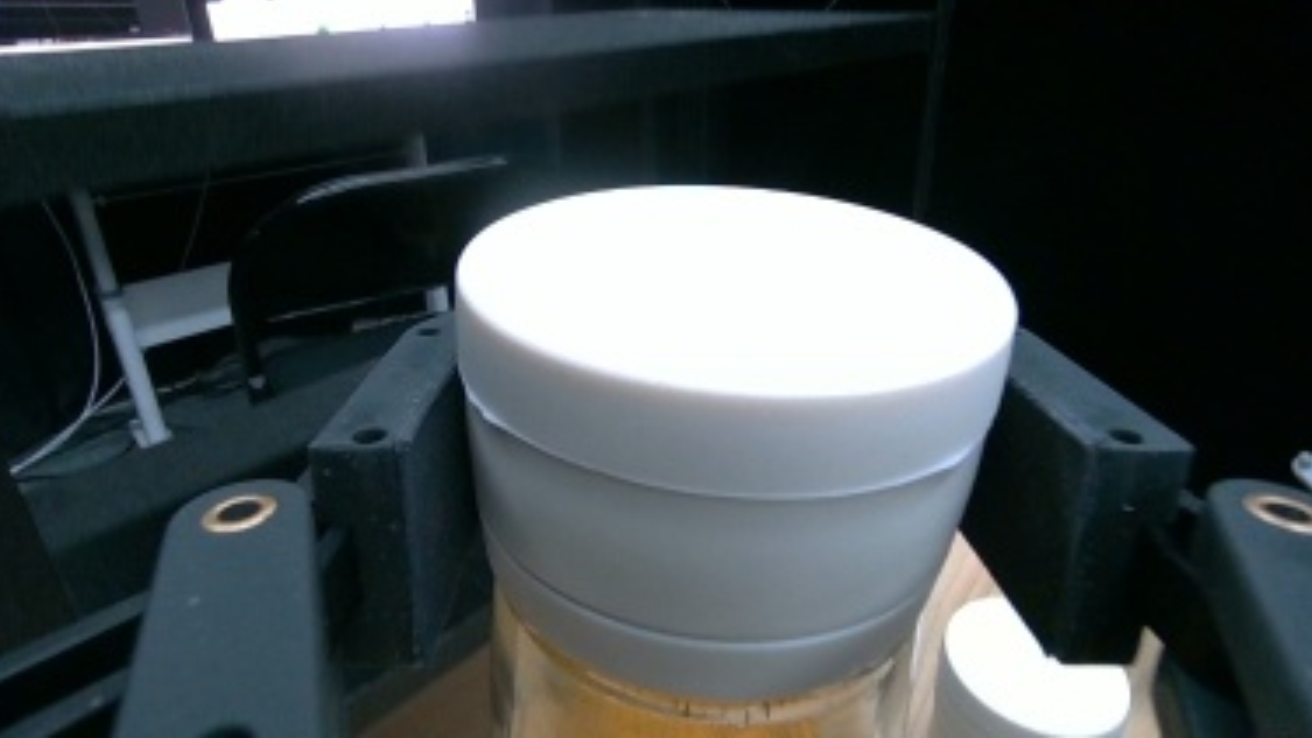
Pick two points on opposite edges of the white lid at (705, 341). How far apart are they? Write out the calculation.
Actual span ≈ 5.3 cm
Edge pixels: (460, 341), (1009, 341)
Span in the image = 1009 - 460 = 549 px
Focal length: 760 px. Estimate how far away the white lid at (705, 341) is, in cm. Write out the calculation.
Distance = focal length · actual span / span in the image = 760 · 5.3 / 549 = 7.3 cm
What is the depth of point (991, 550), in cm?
8.8
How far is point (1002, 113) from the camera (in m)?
1.145
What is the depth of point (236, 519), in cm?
7.2
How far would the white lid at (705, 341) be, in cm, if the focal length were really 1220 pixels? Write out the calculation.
Distance = focal length · actual span / span in the image = 1220 · 5.3 / 549 = 11.8 cm
